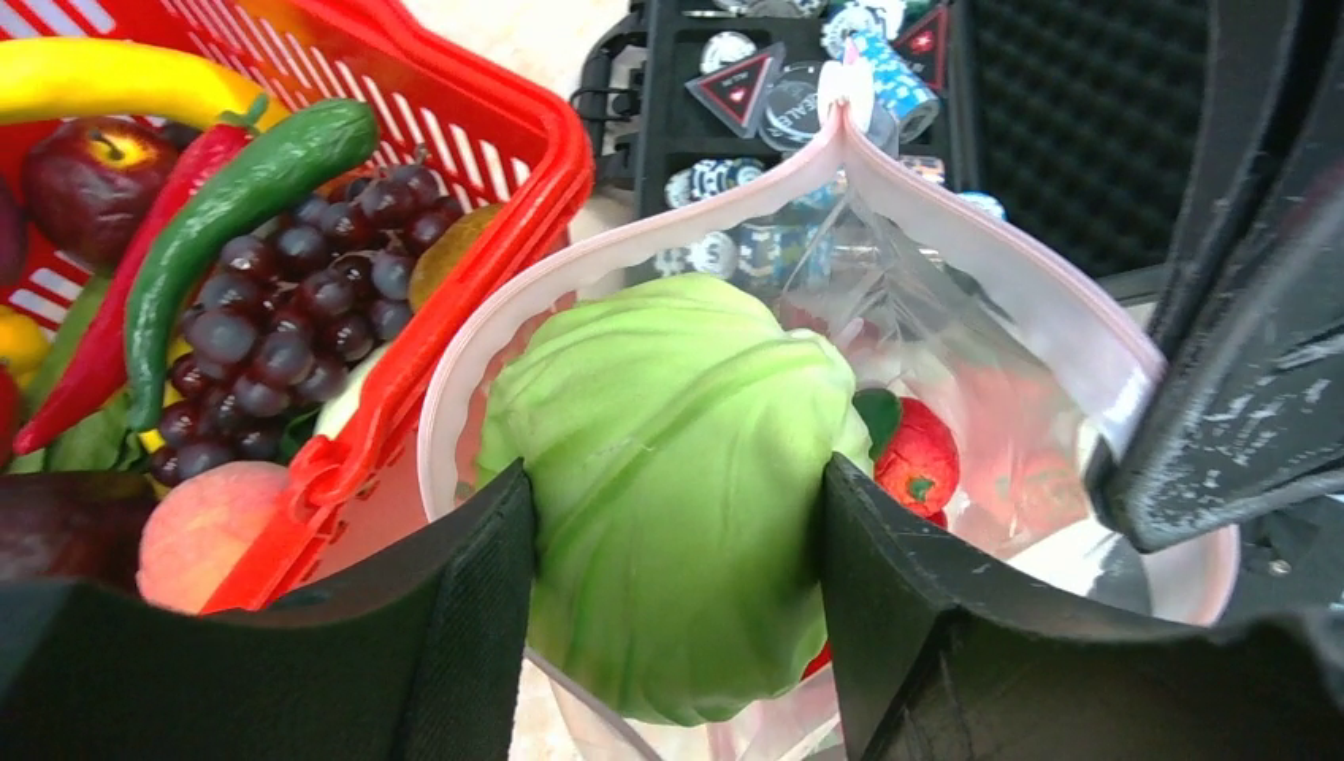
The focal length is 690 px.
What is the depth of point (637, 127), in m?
0.495
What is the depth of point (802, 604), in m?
0.135
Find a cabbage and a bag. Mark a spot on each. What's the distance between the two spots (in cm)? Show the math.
Cabbage: pixel (650, 365), depth ≈ 13.1 cm
Bag: pixel (1038, 317), depth ≈ 12.8 cm
Offset across the image ≈ 7.4 cm
Depth offset = 13.1 − 12.8 = 0.3 cm
Distance = √(offset across the image² + depth offset²) = √(7.4² + 0.3²) = 7.4 cm
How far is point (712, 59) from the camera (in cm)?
47.6
